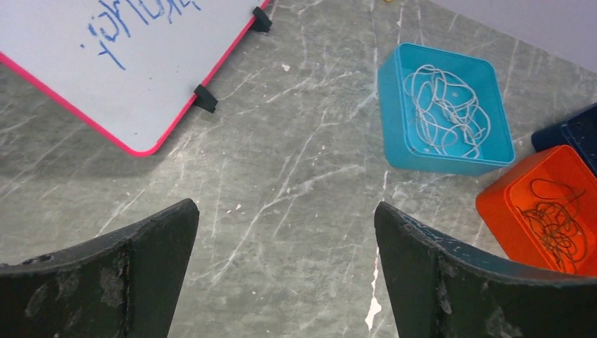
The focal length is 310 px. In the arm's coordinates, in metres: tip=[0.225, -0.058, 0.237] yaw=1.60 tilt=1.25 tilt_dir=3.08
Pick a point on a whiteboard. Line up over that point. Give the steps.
Whiteboard: at (119, 56)
Spot straight below the gripper: (237, 250)
Offset right in the image ≈ -0.138 m
Offset up in the image ≈ 0.168 m
Image right, in the arm's axes = (cos(yaw), sin(yaw)) = (cos(1.60), sin(1.60)) = (-0.029, 1.000)
Image up, in the arm's axes = (-sin(yaw), cos(yaw)) = (-1.000, -0.029)
Move = offset right * image right + offset up * image up = -0.138 * (-0.029, 1.000) + 0.168 * (-1.000, -0.029) = (-0.164, -0.143) m
Goal = tip + move = (0.225, -0.058) + (-0.164, -0.143) = (0.061, -0.201) m
Length of the move = sqrt((-0.164)^2 + (-0.143)^2) = 0.218 m
Already lined up (within 0.02 m)? 0.218 >= 0.02, so no
